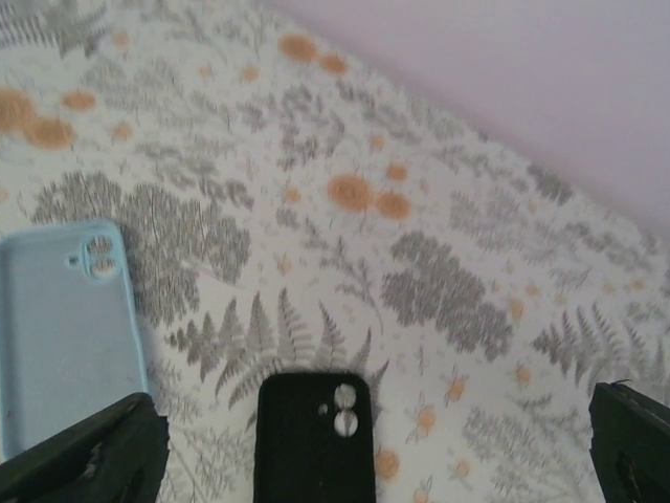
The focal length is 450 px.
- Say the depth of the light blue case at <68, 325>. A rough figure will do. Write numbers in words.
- thirty centimetres
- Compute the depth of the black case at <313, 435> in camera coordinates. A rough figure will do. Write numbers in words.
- thirty centimetres
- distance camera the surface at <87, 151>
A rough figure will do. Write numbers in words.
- thirty-six centimetres
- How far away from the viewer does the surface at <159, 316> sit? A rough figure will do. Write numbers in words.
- thirty-two centimetres
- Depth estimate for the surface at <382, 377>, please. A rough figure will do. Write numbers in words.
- thirty-three centimetres
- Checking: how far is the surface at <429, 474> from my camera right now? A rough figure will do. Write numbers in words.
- thirty centimetres
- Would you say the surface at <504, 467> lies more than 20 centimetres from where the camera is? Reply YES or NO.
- YES
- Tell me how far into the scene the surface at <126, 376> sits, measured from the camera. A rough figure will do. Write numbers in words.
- thirty centimetres
